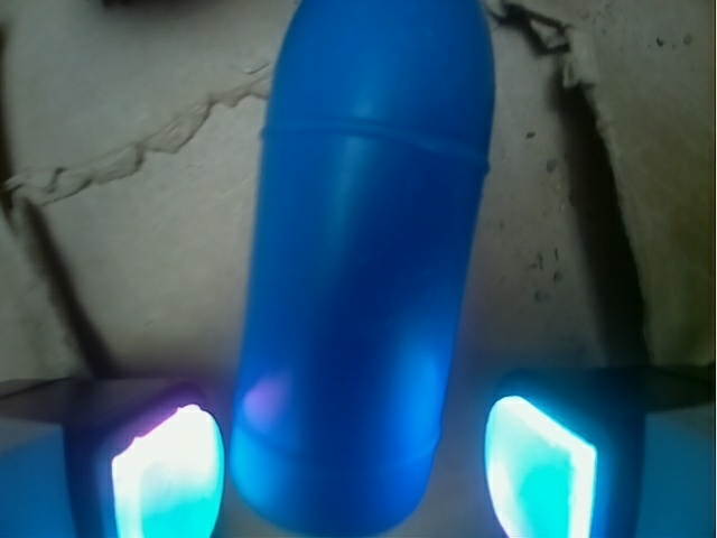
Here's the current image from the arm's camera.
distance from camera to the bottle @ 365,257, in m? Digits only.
0.05
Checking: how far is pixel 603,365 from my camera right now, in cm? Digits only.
7
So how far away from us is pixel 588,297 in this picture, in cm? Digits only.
7
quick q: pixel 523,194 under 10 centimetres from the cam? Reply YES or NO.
YES
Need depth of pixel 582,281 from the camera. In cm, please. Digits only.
7
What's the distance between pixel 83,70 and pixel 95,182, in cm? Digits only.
2
